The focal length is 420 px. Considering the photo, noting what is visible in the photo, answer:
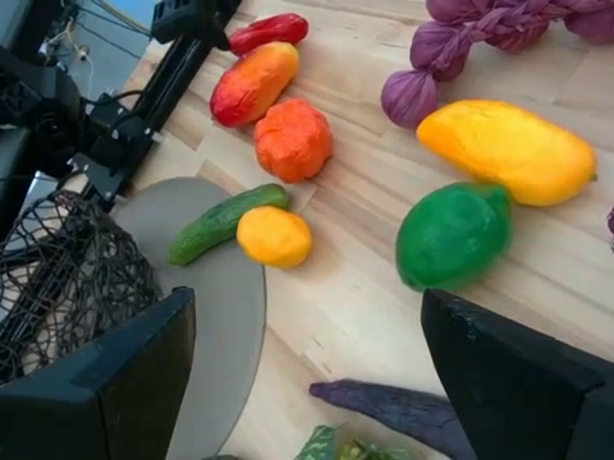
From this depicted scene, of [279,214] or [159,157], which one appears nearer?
[279,214]

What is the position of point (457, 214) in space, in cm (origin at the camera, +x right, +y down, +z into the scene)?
(9.5, -1.0, 27.1)

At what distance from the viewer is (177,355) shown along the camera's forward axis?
8.6cm

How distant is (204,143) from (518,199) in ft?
1.25

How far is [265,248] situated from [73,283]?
1.279ft

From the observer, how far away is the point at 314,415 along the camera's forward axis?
0.34 meters

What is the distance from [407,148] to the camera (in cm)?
37.6

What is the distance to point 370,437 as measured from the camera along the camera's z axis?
312mm

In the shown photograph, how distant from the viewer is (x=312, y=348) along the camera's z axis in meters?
0.36

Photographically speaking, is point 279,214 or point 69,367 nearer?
point 69,367

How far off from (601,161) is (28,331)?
0.73 m

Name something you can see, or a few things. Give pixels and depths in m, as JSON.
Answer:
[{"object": "orange tomato", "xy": [292, 138], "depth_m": 0.377}, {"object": "yellow pepper", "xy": [509, 152], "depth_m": 0.281}, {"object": "lemon", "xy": [273, 237], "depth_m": 0.361}, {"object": "green fruit", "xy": [452, 237], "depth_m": 0.269}, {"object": "cucumber", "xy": [221, 221], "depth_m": 0.424}]

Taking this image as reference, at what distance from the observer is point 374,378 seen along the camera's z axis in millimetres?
326

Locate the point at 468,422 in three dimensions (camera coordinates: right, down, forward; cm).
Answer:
(3.4, 4.0, 8.9)

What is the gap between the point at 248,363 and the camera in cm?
38.9

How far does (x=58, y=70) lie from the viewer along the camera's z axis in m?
0.49

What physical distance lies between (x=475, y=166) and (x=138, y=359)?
0.28 metres
